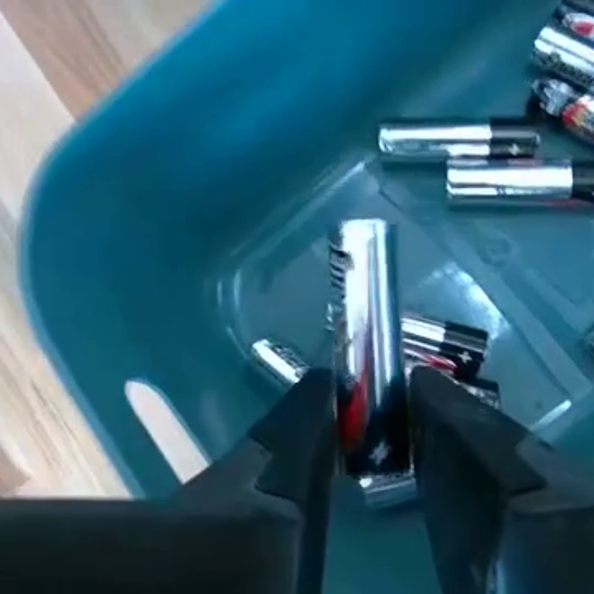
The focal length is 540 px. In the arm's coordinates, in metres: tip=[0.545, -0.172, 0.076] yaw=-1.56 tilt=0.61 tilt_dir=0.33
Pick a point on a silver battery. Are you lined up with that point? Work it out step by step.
Silver battery: pixel (362, 345)
Going straight down, the gripper lands at: (367, 395)
Offset right in the image ≈ 0.001 m
Offset up in the image ≈ 0.008 m
Image right, in the arm's axes = (cos(yaw), sin(yaw)) = (cos(-1.56), sin(-1.56)) = (0.011, -1.000)
Image up, in the arm's axes = (-sin(yaw), cos(yaw)) = (1.000, 0.011)
Move = offset right × image right + offset up × image up = 0.001 × (0.011, -1.000) + 0.008 × (1.000, 0.011) = (0.008, -0.001) m
Target = tip + move = (0.545, -0.172) + (0.008, -0.001) = (0.553, -0.173) m
Length of the move = √(0.008² + (-0.001)²) = 0.008 m
Lined up (within 0.02 m)? 0.008 < 0.02, so yes
